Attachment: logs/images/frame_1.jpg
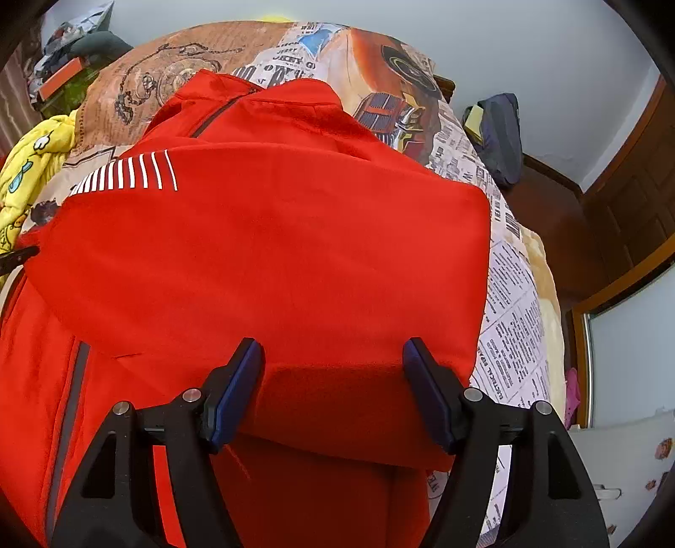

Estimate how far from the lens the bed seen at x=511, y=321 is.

14.0 cm.

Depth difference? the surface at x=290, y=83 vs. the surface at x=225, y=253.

10.4 cm.

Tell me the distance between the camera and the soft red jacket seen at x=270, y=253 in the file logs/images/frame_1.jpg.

13.3 cm.

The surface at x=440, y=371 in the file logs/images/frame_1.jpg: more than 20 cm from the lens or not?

No.

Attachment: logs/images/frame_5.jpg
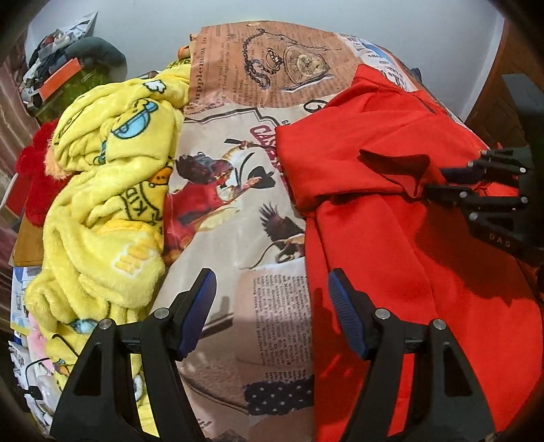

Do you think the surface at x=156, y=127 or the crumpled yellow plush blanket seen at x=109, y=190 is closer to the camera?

The crumpled yellow plush blanket seen at x=109, y=190.

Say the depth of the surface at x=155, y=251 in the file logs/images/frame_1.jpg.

12.8 cm.

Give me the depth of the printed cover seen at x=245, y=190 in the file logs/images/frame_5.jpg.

25.8 cm.

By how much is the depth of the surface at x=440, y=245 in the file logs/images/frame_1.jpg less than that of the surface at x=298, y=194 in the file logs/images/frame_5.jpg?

6.9 cm.

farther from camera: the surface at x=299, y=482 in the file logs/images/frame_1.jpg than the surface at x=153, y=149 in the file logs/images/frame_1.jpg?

No.

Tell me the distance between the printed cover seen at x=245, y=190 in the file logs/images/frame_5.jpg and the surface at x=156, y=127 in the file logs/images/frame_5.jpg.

14.4 cm.

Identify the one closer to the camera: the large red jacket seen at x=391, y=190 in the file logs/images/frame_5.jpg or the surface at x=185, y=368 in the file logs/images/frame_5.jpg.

The surface at x=185, y=368 in the file logs/images/frame_5.jpg.

